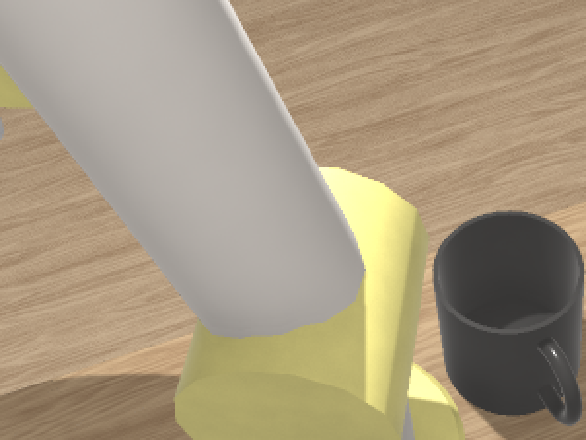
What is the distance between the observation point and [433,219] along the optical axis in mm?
1542

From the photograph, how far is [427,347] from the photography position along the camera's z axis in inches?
28.03

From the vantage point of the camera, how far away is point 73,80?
36.9cm

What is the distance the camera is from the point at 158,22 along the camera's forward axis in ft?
1.197

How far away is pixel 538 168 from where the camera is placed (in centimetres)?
156.5
